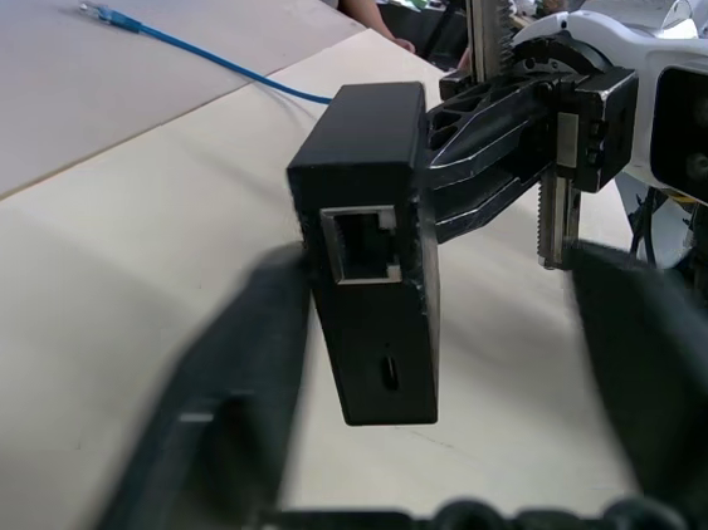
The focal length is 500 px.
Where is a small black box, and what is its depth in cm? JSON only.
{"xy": [356, 175], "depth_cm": 8.2}
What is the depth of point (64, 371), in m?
0.169
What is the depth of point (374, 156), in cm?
8.3
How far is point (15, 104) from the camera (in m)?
0.257
